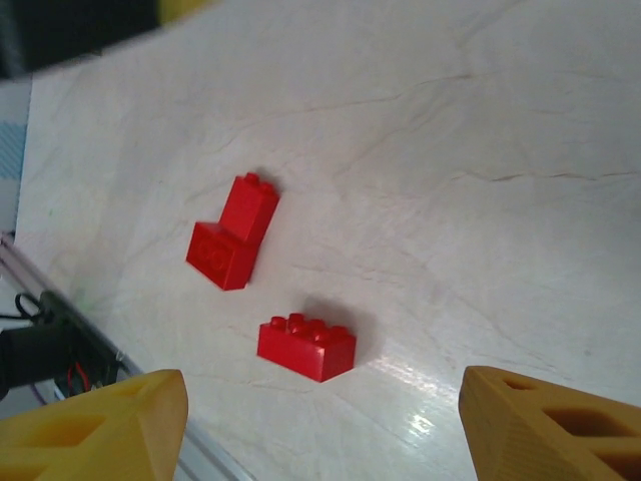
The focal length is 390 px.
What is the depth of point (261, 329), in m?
0.228
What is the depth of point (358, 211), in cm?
22.6
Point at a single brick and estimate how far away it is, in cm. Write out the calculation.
Pixel: (306, 347)
Opposite edges: (258, 332), (353, 361)
Apparent span = √((353 − 258)² + (361 − 332)²) = 99 px
True span ≈ 5.7 cm
Depth = focal length × true span ÷ apparent span = 390 × 5.7 ÷ 99 = 22.5 cm
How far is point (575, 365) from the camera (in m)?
0.161
